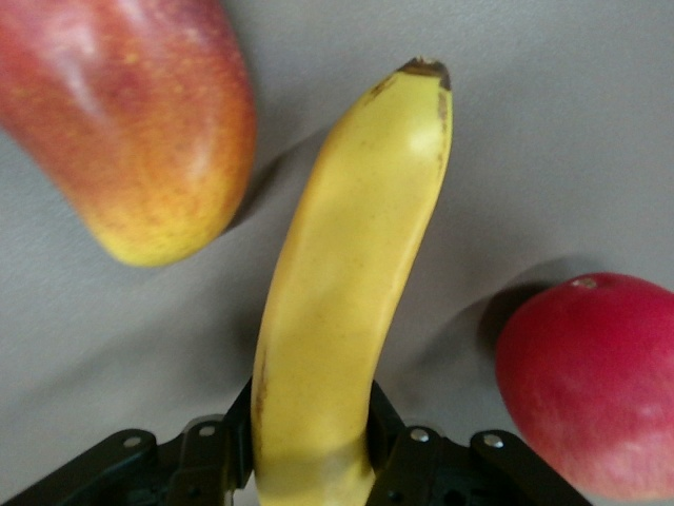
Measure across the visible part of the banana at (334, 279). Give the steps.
Physical span ~ 3.4 cm
Edges: (276, 266), (400, 295)
Span in pixels = sqrt((400 - 276)**2 + (295 - 266)**2) = 127 px
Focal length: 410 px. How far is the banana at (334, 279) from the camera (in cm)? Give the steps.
Distance from the camera = focal length * physical span / span in pixels = 410 * 3.4 / 127 = 11.0 cm
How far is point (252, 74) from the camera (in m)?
0.14
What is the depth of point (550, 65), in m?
0.16
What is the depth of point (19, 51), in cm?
8.5
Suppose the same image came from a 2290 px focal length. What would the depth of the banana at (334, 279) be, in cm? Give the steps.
Distance from the camera = focal length * physical span / span in pixels = 2290 * 3.4 / 127 = 61.3 cm
